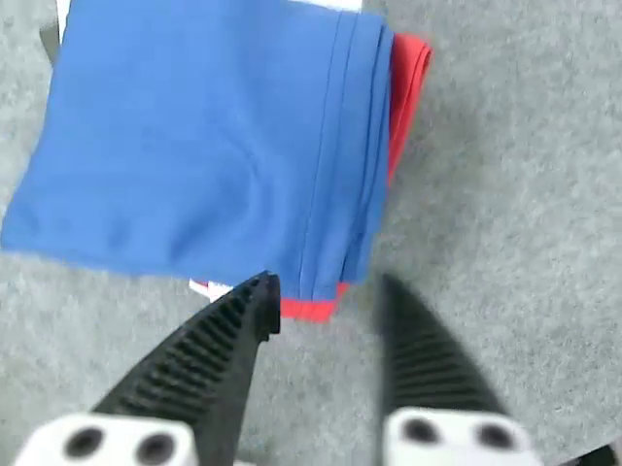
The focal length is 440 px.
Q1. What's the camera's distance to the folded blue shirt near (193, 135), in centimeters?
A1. Approx. 19.8 centimeters

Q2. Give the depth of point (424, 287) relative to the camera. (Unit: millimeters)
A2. Approx. 294 millimeters

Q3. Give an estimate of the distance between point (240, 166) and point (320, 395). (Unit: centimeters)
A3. Approx. 17.0 centimeters

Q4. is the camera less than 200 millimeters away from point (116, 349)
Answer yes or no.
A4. No

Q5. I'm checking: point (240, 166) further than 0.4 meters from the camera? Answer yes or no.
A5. No

